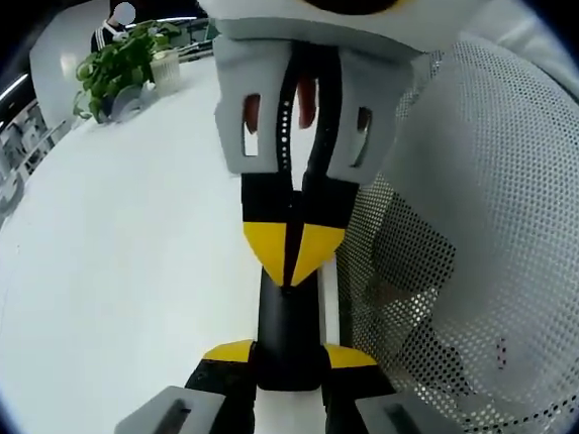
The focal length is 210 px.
Please compare the spot at x=195, y=83 and the spot at x=191, y=303 and say which is nearer to the camera.
[A] the spot at x=195, y=83
[B] the spot at x=191, y=303
[B] the spot at x=191, y=303
Estimate how far from the lens the spot at x=301, y=158 is.
[A] 61 centimetres
[B] 14 centimetres
[C] 38 centimetres
[D] 23 centimetres
[D] 23 centimetres
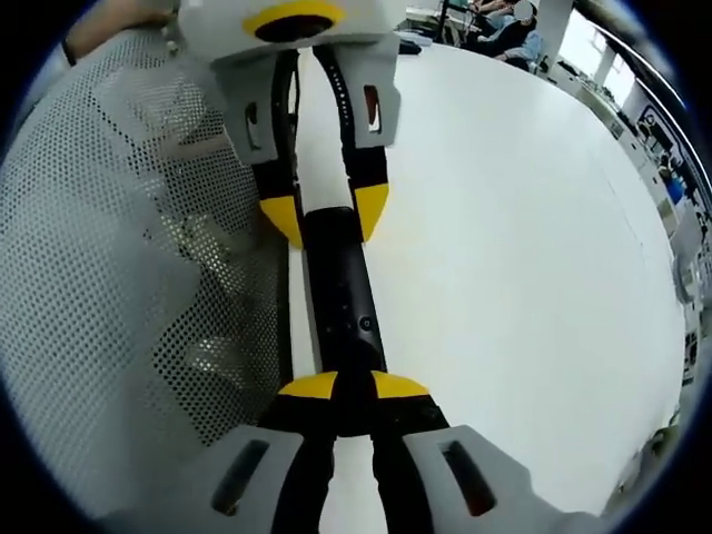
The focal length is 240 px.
Estimate how far from the lens the spot at x=457, y=278 is.
[A] 7 centimetres
[B] 35 centimetres
[C] 16 centimetres
[D] 3 centimetres
[C] 16 centimetres
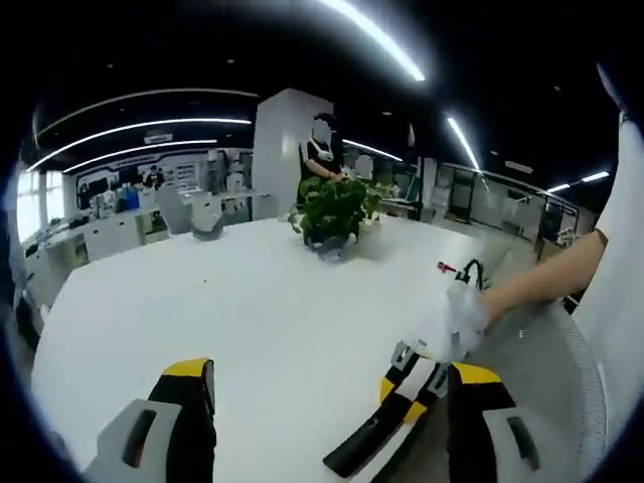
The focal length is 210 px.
Estimate how far from the lens the spot at x=339, y=283 is.
[A] 36 centimetres
[B] 100 centimetres
[C] 60 centimetres
[C] 60 centimetres
